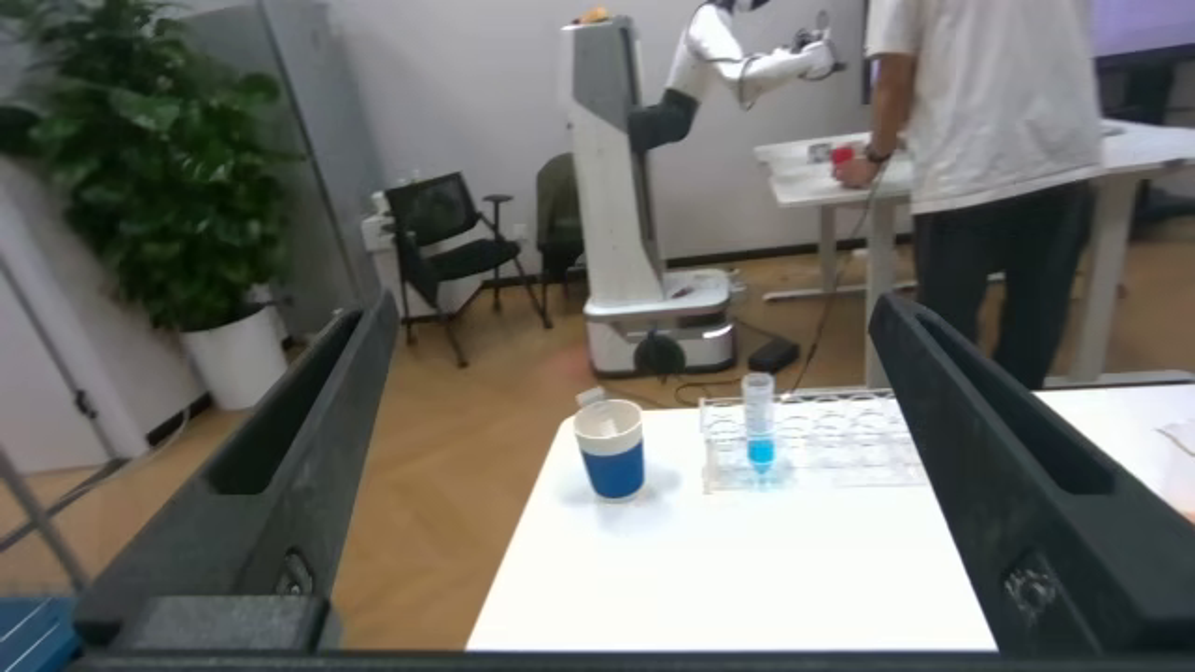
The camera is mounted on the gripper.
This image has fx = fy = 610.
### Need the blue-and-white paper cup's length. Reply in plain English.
My estimate is 10.5 cm.

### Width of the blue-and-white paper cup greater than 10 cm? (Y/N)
N.

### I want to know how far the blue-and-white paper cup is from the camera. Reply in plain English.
66.7 cm, roughly.

